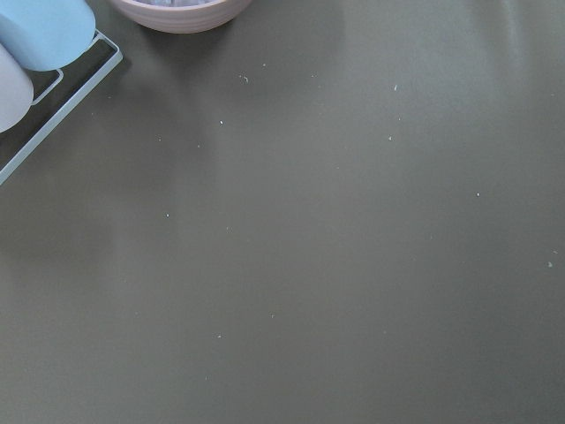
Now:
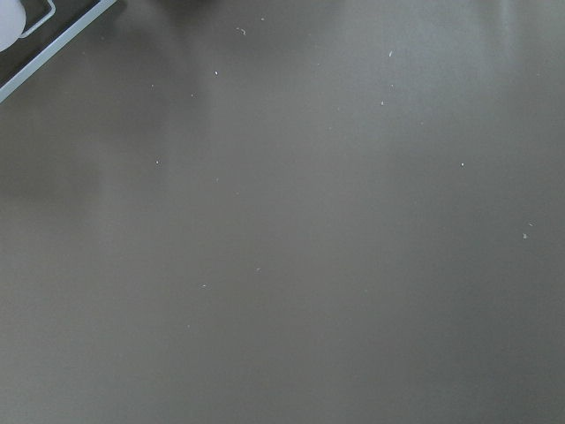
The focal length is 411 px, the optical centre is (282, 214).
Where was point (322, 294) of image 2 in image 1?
[340, 338]
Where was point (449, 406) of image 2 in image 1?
out of view
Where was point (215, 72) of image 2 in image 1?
[221, 122]
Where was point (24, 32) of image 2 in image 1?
[34, 99]
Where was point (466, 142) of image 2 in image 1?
[480, 171]
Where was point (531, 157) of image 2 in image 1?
[551, 181]
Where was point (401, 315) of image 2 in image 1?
[423, 356]
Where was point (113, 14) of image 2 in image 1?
[119, 73]
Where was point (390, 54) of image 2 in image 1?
[395, 88]
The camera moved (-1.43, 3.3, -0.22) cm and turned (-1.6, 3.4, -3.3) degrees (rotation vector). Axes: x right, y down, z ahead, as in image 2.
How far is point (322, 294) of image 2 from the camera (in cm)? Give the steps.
Same point in image 1: (340, 338)
Lens distortion: small
Corrected for the turn = (340, 338) rotated by (1.6, -3.4, 3.3) degrees = (308, 327)
Shift in y = 327 − 294 = 33 px
Pixels from centre = 327 − 214 = 113 px
Depth = (focal length × move down − pixels from centre × move ahead) / shift = (411 × 3.3 − 113 × (-0.22)) / 33 = (1356.3 − (-24.86)) / 33 = 1381.16 / 33 = 41.9 cm
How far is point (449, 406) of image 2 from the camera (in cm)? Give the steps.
Same point in image 1: out of view, so can't triangulate
Estimated depth ≈ 42.8 cm
